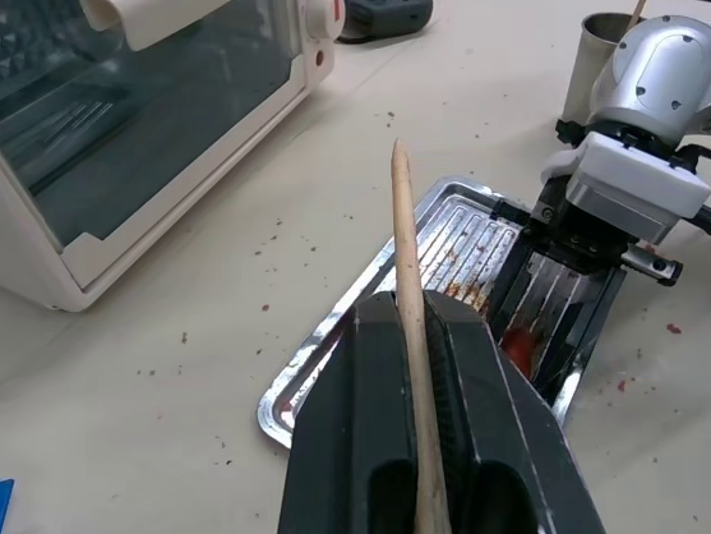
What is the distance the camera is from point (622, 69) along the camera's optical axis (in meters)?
0.254

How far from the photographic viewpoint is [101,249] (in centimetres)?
28.0

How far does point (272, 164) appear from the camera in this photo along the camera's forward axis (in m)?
0.414

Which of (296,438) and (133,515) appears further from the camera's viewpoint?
(133,515)

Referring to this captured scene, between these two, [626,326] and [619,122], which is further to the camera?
[626,326]

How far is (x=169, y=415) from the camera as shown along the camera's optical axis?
26.8cm

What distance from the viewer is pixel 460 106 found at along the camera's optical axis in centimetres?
46.5

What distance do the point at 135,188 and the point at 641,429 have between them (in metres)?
0.307

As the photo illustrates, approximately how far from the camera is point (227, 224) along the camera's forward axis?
367mm

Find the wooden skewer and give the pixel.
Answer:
(414, 349)

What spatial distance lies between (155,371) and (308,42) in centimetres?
28.2

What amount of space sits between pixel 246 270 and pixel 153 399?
0.330 ft

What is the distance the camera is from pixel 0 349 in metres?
0.300

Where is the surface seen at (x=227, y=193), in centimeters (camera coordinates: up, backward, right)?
(5.6, -39.0, -9.8)

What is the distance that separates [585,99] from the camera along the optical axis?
415mm

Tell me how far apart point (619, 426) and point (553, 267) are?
0.105 metres

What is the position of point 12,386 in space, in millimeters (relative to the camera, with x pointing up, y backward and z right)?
(-67, -284, -193)

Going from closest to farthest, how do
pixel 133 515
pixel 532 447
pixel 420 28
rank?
pixel 532 447
pixel 133 515
pixel 420 28
